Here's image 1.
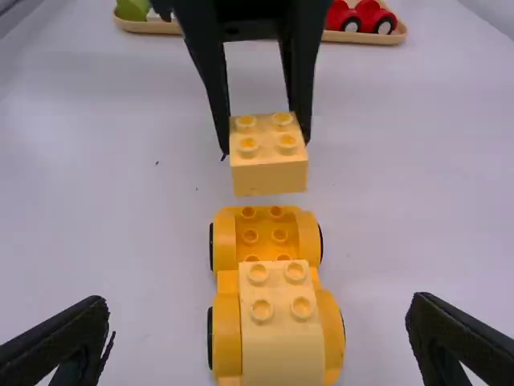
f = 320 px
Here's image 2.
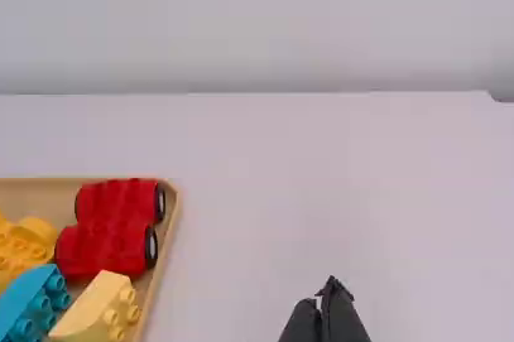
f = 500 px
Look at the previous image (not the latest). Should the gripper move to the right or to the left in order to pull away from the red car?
left

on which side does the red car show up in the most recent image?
left

